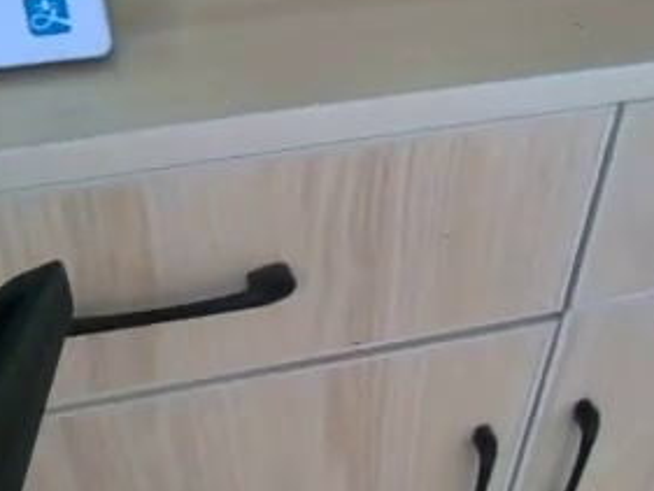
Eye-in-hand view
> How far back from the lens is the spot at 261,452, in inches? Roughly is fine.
19 in
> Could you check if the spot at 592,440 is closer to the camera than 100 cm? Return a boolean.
true
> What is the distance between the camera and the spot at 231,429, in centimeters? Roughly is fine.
46 cm
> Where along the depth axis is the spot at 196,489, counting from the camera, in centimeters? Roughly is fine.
48 cm
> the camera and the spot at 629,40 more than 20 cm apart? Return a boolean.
true
